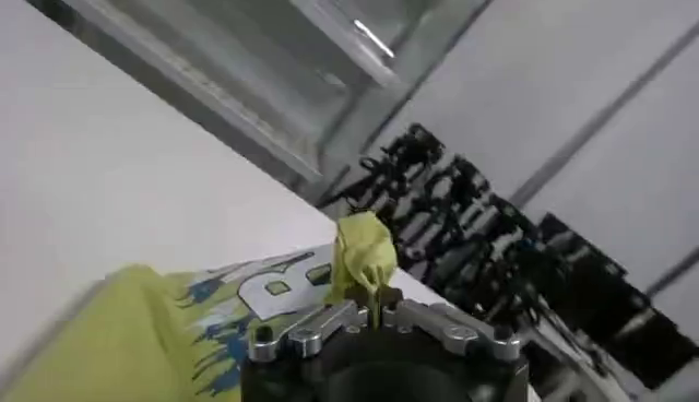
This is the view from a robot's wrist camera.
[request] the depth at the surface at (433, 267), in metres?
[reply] Approximately 1.64 metres
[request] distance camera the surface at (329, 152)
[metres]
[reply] Approximately 1.20 metres
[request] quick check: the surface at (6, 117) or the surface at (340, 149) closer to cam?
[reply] The surface at (6, 117)
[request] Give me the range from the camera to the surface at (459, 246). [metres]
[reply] Approximately 1.60 metres
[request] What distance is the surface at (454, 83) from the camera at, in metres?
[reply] Approximately 1.64 metres
